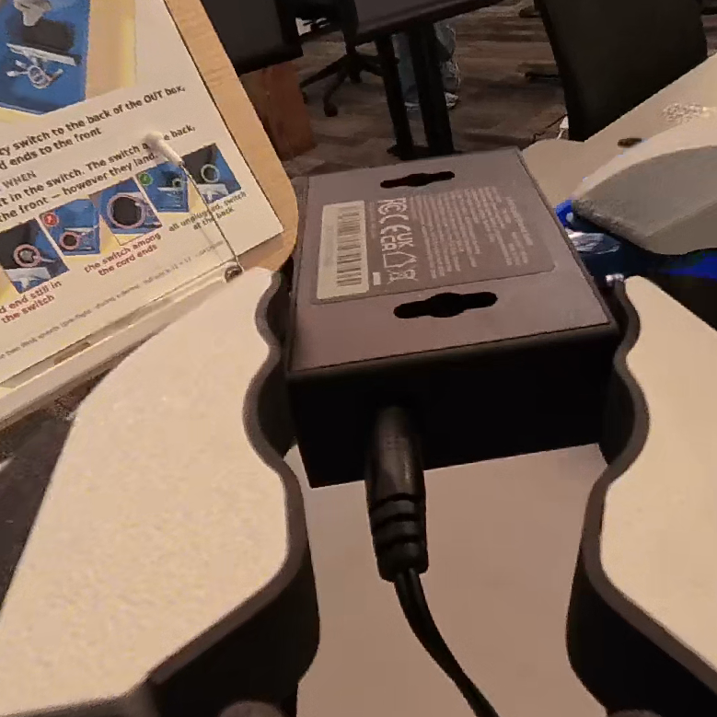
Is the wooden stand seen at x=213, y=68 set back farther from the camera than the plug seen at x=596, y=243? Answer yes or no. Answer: yes
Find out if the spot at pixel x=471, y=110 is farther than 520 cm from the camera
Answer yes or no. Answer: no
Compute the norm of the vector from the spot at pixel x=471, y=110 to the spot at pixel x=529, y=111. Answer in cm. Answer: roughly 29.4 cm
